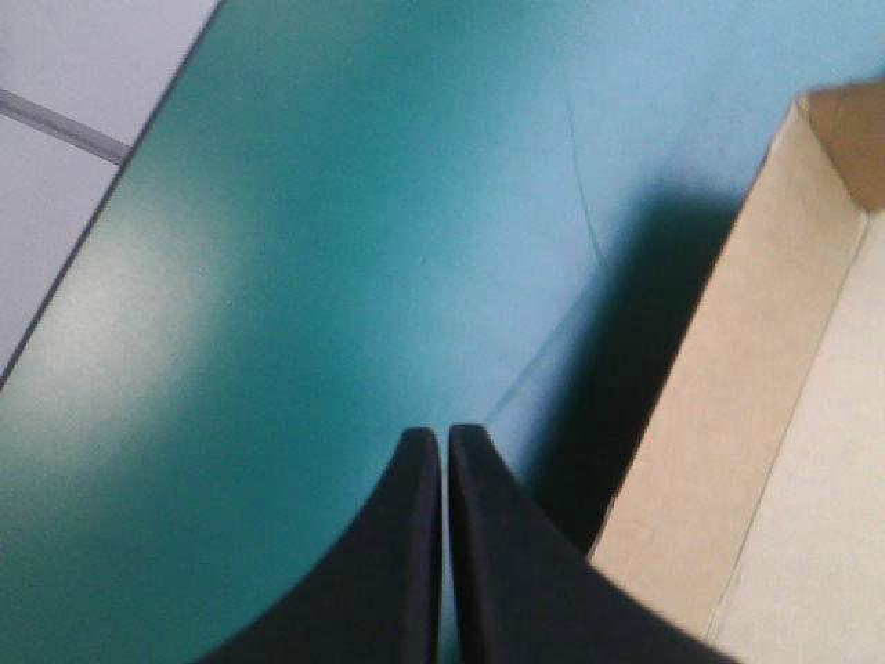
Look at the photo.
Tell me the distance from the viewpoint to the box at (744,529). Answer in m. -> I'd say 0.290 metres.
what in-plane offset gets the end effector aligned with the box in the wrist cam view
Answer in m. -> Shift it 0.129 metres right and 0.122 metres down.
